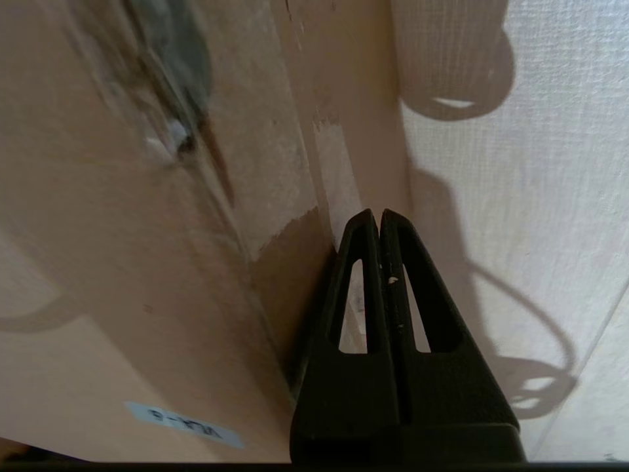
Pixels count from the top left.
The offset in depth of pixel 602,370 relative to pixel 424,151 is 8.3 centimeters.
The straight-line distance between pixel 424,151 and pixel 601,395 is 27.6 centimeters.
Between pixel 517,335 and pixel 415,133, the object deeper in the scene is pixel 517,335.
Of the two, pixel 442,93 and pixel 601,395, the farther is pixel 601,395.
The z-distance from the camera to pixel 626,364 is 29.9 centimeters.
Pixel 602,370 and pixel 626,364 are 1.8 centimeters apart.
Measured in 3D, the distance from pixel 517,335 to pixel 442,93 is 20.5 centimeters.
